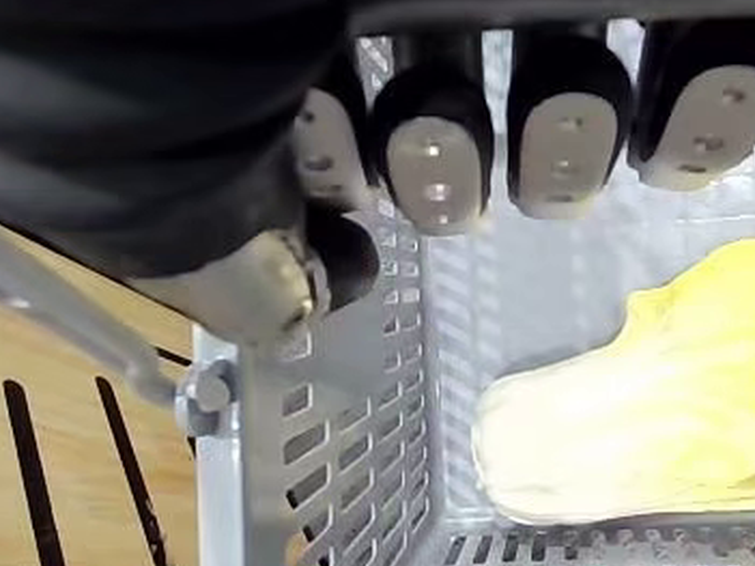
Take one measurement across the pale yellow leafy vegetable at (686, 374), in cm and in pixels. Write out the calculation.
Actual size ≈ 10.1 cm
Opposite edges: (681, 276), (694, 510)
Apparent size = √((694 − 681)² + (510 − 276)²) = 234 px
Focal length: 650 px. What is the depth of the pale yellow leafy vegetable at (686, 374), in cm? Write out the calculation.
Depth = focal length × actual size ÷ apparent size = 650 × 10.1 ÷ 234 = 28.1 cm
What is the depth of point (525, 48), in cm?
8.5
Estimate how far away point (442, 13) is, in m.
0.064
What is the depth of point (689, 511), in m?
0.281
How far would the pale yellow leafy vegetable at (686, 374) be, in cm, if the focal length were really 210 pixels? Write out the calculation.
Depth = focal length × actual size ÷ apparent size = 210 × 10.1 ÷ 234 = 9.1 cm
